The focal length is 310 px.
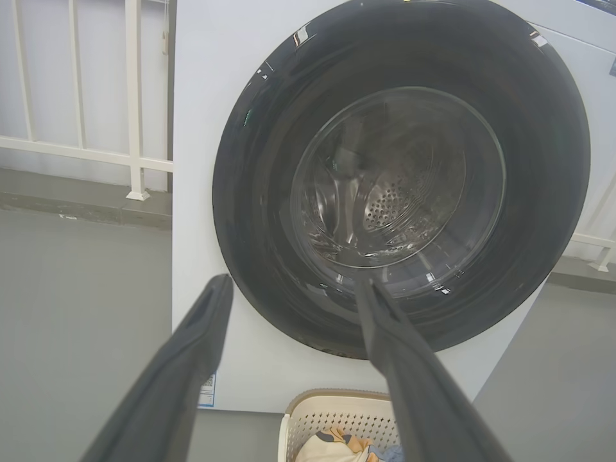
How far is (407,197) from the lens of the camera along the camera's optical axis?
0.482 metres

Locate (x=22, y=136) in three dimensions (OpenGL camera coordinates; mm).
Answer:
(-1106, 367, -1196)

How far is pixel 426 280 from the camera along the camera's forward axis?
510 millimetres

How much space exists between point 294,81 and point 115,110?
1.172m

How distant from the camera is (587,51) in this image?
0.386 meters

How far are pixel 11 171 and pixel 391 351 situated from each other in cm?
185.5

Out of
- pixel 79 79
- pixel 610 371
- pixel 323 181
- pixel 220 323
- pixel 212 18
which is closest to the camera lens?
pixel 220 323

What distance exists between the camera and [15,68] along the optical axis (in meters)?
1.097

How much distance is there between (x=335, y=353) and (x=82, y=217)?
1227 mm

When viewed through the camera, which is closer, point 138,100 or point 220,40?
point 220,40

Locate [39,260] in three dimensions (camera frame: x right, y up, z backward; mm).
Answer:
(-827, -92, -942)

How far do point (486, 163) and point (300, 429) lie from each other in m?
0.497

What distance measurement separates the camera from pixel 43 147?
1203 millimetres

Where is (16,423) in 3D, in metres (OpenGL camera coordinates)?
(-0.504, -0.333, -0.501)

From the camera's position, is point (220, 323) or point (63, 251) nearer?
point (220, 323)

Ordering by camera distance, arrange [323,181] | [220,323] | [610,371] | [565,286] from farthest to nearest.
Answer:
[565,286] → [610,371] → [323,181] → [220,323]

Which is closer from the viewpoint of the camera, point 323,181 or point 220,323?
point 220,323

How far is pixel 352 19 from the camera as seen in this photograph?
0.328m

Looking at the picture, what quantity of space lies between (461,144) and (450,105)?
0.062 m

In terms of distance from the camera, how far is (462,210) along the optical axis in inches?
18.98

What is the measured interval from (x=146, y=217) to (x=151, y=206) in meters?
0.065

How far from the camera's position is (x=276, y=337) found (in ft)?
1.683

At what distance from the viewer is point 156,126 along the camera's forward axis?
126.6cm
